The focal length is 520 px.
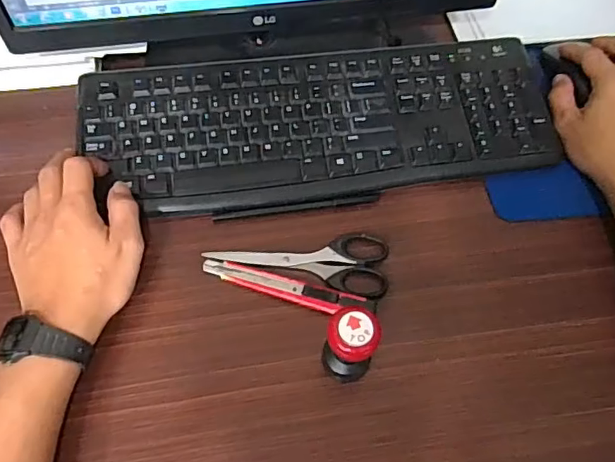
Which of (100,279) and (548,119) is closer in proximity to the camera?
(100,279)

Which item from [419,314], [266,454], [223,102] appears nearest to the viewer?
[266,454]

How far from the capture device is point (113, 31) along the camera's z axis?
18.45 inches

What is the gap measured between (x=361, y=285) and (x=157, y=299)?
0.548 feet

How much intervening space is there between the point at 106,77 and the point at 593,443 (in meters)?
0.515

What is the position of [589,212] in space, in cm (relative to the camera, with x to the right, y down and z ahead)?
(25.7, -1.6, 47.8)

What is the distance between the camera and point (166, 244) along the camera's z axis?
451 mm

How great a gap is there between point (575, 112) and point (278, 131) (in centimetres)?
27.5

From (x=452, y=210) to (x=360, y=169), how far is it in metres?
0.091

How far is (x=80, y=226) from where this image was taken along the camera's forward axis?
39.0 cm

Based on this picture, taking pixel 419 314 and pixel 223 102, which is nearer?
pixel 419 314

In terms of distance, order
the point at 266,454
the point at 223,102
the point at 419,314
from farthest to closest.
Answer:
1. the point at 223,102
2. the point at 419,314
3. the point at 266,454

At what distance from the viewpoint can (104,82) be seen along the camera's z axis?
1.633ft

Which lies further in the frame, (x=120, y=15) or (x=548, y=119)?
(x=548, y=119)

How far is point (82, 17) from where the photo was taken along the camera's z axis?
1.430 feet

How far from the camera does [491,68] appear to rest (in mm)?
523

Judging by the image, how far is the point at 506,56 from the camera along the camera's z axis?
1.735 ft

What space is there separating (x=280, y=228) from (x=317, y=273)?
0.173 ft

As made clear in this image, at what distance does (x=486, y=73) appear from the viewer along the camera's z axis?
0.519 m

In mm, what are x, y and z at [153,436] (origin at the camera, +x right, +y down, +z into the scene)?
(-109, 146, 373)

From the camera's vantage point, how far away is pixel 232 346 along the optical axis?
0.406m

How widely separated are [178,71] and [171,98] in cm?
3.3

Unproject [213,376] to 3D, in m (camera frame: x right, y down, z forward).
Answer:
(-0.071, 0.110, 0.395)
